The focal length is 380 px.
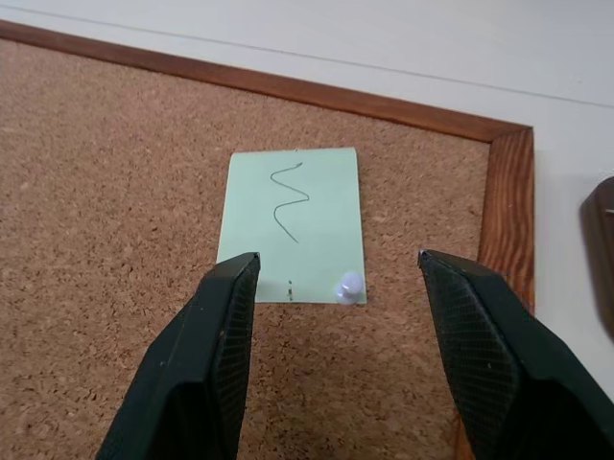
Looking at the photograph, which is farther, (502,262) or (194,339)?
(502,262)

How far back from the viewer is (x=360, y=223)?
138 millimetres

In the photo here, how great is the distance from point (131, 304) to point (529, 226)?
0.466ft

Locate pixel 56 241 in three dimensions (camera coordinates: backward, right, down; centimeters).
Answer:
(-13.7, -9.0, 0.4)

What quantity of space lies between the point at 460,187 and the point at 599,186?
0.187 ft

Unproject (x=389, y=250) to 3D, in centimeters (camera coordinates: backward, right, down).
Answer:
(-13.4, 3.2, 0.7)

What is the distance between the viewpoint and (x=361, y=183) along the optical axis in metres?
0.157

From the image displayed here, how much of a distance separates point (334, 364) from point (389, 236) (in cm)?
5.3

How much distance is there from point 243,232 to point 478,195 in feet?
0.313

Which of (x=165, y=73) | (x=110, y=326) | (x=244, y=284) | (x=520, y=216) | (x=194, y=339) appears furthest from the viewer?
(x=165, y=73)

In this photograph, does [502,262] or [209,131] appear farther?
[209,131]

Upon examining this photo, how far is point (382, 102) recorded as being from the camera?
7.49 inches

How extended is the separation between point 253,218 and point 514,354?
0.324 ft

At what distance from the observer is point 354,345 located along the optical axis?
0.368 feet

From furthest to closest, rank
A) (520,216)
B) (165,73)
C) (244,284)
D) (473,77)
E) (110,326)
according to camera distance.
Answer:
(473,77), (165,73), (520,216), (110,326), (244,284)

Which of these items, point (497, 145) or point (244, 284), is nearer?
point (244, 284)

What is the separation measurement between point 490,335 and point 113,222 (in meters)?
0.132

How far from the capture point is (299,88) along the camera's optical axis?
7.83 inches

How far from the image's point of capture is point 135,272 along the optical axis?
128 mm

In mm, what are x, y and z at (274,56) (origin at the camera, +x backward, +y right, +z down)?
(-251, -17, -117)

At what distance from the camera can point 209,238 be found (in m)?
0.138

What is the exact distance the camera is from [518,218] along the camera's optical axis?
0.140 meters

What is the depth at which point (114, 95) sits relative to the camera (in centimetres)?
19.9
